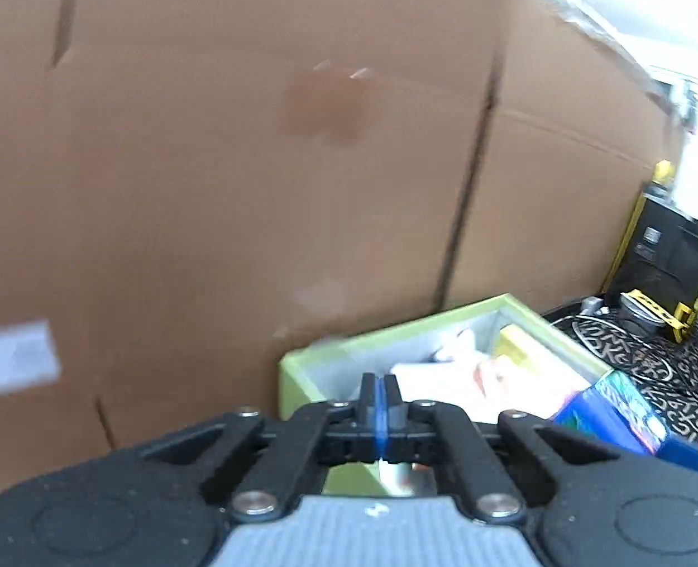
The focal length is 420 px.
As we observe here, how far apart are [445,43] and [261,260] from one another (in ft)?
0.720

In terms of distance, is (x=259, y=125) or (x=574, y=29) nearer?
(x=259, y=125)

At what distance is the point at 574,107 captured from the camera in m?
0.417

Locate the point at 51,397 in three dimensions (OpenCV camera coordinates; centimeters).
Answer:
(-20.6, 7.7, 22.3)

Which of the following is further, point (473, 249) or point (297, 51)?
point (473, 249)

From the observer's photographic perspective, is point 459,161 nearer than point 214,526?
No

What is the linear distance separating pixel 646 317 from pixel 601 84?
1.352ft

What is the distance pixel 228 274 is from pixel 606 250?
2.233 ft

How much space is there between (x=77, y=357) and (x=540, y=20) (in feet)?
1.627

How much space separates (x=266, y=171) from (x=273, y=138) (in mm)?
22

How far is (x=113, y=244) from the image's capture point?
215 millimetres

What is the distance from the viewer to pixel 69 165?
17.9 centimetres

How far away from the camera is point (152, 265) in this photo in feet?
0.775

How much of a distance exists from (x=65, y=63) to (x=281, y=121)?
138 mm

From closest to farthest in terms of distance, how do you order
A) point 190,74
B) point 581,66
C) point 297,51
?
point 190,74
point 297,51
point 581,66

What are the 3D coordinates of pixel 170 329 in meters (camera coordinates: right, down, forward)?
(-0.122, 0.031, 0.262)

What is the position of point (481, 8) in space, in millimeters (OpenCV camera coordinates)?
(108, -234, 282)

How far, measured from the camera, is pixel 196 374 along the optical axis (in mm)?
290

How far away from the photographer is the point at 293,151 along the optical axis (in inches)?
10.17

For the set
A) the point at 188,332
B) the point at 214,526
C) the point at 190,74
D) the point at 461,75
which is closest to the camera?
the point at 214,526

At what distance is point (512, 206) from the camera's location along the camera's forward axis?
42.7 cm

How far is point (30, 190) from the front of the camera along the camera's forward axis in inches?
6.73

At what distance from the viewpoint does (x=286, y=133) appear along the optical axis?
24.9cm
